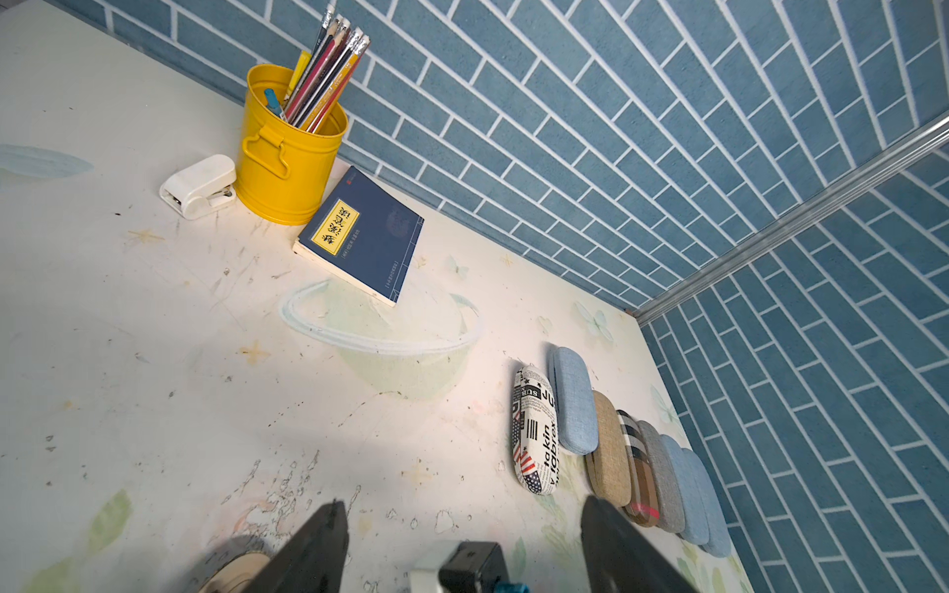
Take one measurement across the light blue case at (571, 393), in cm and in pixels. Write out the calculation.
Real size ≈ 15.2 cm
Edges: (564, 347), (582, 454)
Size in pixels = √((582 - 564)² + (454 - 347)²) = 109 px
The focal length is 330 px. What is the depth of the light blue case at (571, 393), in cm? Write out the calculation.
Distance from the camera = focal length · real size / size in pixels = 330 · 15.2 / 109 = 46.0 cm
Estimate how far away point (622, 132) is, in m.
0.544
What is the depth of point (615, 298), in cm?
87.6
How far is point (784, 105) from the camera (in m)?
0.527
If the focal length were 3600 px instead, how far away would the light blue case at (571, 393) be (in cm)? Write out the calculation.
Distance from the camera = focal length · real size / size in pixels = 3600 · 15.2 / 109 = 502.0 cm
